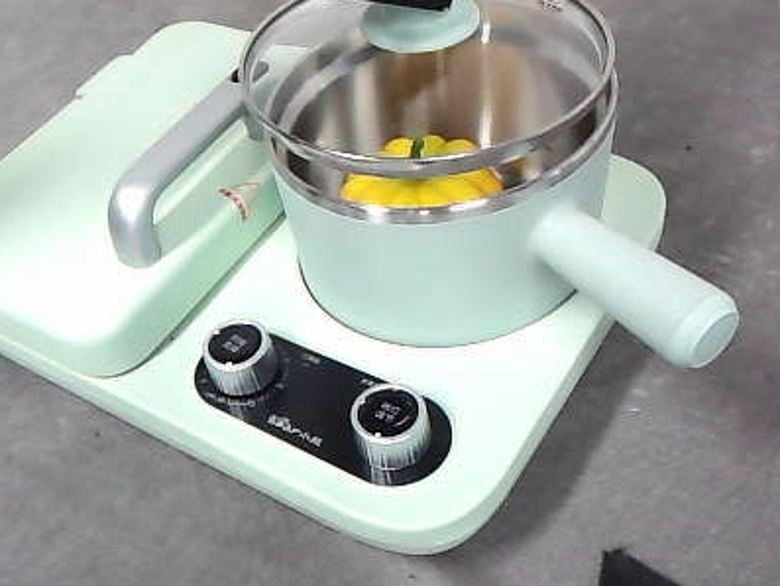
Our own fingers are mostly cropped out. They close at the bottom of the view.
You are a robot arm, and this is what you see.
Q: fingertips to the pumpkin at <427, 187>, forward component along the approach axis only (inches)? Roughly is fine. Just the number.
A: 10
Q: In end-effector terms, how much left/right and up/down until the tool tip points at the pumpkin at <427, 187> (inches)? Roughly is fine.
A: 2 right; 0 up
